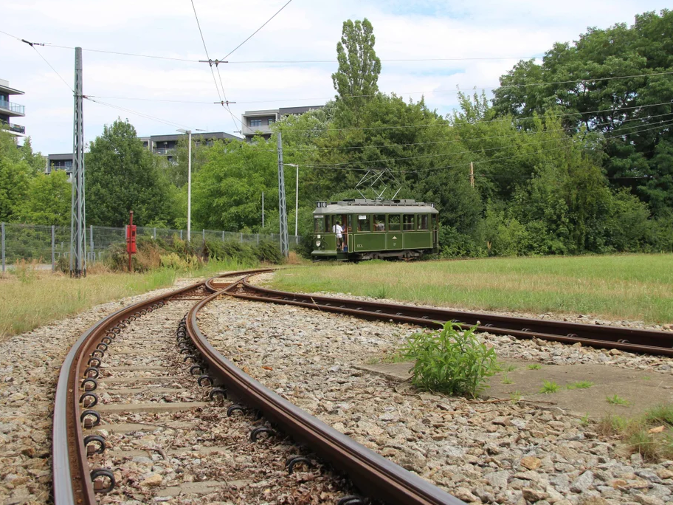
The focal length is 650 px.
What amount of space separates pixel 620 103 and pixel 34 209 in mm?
50552

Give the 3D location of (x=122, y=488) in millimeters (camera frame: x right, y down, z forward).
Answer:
(-1136, 1253, 3426)

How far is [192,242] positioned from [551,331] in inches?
1000

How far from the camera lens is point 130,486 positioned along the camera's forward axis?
3.47m

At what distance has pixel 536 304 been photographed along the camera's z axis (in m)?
11.8

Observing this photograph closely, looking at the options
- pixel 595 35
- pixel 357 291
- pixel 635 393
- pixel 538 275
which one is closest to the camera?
pixel 635 393

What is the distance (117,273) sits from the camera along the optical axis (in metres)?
24.5

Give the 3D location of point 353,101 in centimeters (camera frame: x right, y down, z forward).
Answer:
(160, -1389, 5943)

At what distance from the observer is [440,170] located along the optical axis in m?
43.4

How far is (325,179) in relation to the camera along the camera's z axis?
162ft

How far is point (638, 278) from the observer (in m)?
17.1

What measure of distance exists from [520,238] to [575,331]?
36735 mm

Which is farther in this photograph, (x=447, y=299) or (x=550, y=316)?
(x=447, y=299)

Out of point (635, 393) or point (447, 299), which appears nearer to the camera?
point (635, 393)

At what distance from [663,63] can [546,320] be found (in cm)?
4850

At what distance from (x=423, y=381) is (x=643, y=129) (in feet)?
165

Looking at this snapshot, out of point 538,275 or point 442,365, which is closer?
point 442,365

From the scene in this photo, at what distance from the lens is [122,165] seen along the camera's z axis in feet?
191

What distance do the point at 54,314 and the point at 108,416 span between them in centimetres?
822

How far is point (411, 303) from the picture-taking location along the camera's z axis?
43.1ft

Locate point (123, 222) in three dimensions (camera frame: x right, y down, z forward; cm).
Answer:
(-1927, -271, 5838)

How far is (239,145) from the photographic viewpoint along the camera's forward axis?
213 feet

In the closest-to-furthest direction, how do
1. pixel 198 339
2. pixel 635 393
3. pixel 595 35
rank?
1. pixel 635 393
2. pixel 198 339
3. pixel 595 35
